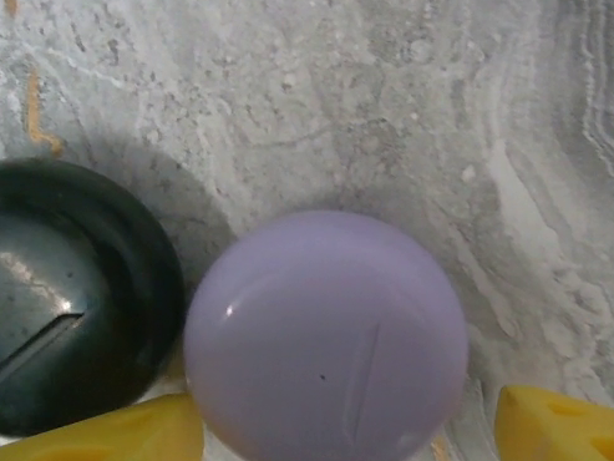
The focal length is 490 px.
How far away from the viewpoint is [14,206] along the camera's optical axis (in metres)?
0.08

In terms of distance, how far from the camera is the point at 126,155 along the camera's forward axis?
0.09 m

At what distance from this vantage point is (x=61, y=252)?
0.08 metres

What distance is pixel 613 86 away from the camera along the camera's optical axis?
0.09 m

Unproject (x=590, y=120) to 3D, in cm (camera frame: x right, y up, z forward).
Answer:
(5.3, 2.1, 8.6)

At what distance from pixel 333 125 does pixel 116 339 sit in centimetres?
5.3

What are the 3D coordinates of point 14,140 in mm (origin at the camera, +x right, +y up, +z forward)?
(-55, 17, 95)

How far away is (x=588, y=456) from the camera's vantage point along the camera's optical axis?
0.06 metres

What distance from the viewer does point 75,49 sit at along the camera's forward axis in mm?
91

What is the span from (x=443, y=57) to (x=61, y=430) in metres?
0.09

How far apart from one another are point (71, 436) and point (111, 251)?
29mm

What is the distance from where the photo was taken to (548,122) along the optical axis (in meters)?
0.09

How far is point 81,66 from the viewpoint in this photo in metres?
0.09

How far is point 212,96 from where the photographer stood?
0.298 ft

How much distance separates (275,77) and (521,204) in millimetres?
52

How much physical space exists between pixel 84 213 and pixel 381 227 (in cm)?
4.9

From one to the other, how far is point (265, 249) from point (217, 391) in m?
0.02

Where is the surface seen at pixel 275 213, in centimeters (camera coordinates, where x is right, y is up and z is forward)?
(-0.6, 0.3, 9.4)
